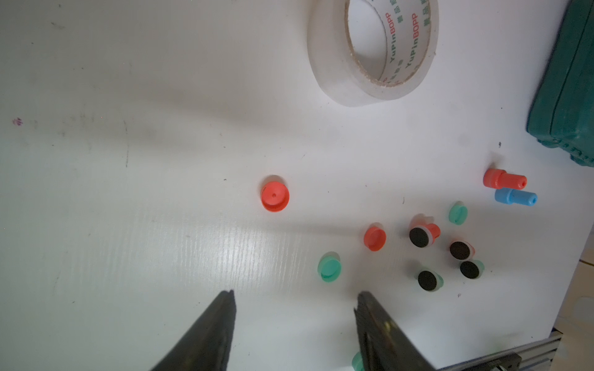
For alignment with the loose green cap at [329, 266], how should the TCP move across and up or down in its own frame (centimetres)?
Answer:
3.7 right, then 9.3 down
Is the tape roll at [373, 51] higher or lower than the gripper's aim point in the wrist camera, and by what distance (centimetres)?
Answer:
10.6 up
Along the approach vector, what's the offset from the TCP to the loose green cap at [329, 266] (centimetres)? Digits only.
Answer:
10.5
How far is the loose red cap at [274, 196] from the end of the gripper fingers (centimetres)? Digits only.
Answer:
10.7
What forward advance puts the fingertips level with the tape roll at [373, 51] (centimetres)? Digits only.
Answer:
17.2
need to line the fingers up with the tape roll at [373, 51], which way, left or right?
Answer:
right
